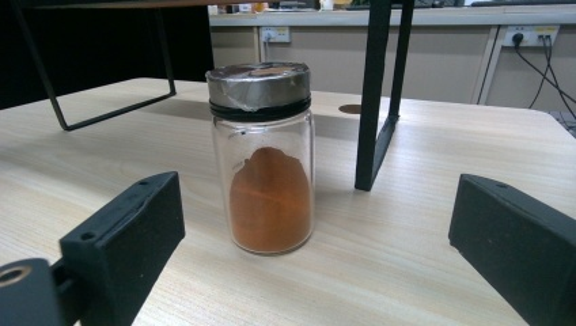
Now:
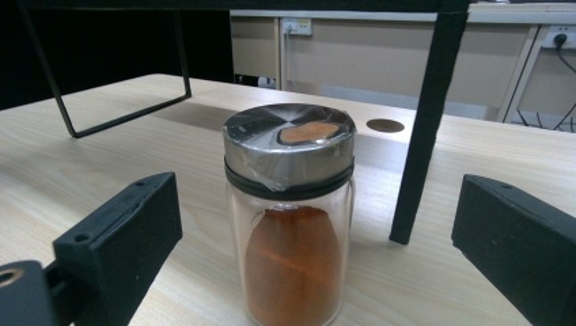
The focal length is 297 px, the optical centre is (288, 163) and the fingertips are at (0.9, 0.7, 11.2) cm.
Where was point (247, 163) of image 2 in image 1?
[226, 93]
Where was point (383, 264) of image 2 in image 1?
[349, 204]
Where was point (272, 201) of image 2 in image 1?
[247, 124]
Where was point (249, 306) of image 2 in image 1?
[233, 230]
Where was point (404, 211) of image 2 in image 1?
[363, 158]
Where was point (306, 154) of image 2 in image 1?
[269, 81]
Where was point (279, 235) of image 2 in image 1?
[256, 170]
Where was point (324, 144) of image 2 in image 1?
[282, 75]
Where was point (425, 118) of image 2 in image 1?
[371, 74]
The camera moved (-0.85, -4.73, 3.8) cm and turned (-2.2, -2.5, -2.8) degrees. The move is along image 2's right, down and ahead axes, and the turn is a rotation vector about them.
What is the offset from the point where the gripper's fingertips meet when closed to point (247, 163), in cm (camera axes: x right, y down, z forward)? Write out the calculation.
In image 1: (226, 93)
Lens distortion: small
With the camera's turn undone = (226, 93) rotated by (2.2, 2.5, 2.8) degrees = (243, 79)
Parallax in y = 79 − 163 = -84 px
Pixels from centre = 79 − 163 = -84 px
Depth = (focal length × move down − pixels from centre × move ahead) ÷ parallax = (297 × (-4.73) − (-84) × 3.8) ÷ (-84) = (-1404.81 − (-319.2)) ÷ (-84) = -1085.61 ÷ (-84) = 12.9 cm
Right of the camera = (x − centre x) × depth ÷ focal length = (247 − 288) × 12.9 ÷ 297 = -1.8 cm
Down from the camera = (y − centre y) × depth ÷ focal length = (163 − 163) × 12.9 ÷ 297 = 0.0 cm
From the fingertips = (right, down, depth) − fingertips = (-1.8, 0.0, 12.9) − (0.9, 0.7, 11.2) = (-2.7, -0.7, 1.7) cm
Would the fingertips close on that exact spot? no
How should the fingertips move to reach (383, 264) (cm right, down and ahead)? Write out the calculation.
In image 1: (349, 204)
Lens distortion: small
With the camera's turn undone = (349, 204) rotated by (2.2, 2.5, 2.8) degrees = (360, 196)
Parallax in y = 196 − 264 = -68 px
Pixels from centre = 196 − 163 = 33 px
Depth = (focal length × move down − pixels from centre × move ahead) ÷ parallax = (297 × (-4.73) − 33 × 3.8) ÷ (-68) = (-1404.81 − 125.4) ÷ (-68) = -1530.21 ÷ (-68) = 22.5 cm
Right of the camera ≈ 7.3 cm
Down from the camera ≈ 7.7 cm
From the fingertips = (right, down, depth) − fingertips = (7.3, 7.7, 22.5) − (0.9, 0.7, 11.2) = (6.4, 7.0, 11.3) cm
Would the fingertips close on that exact spot? no
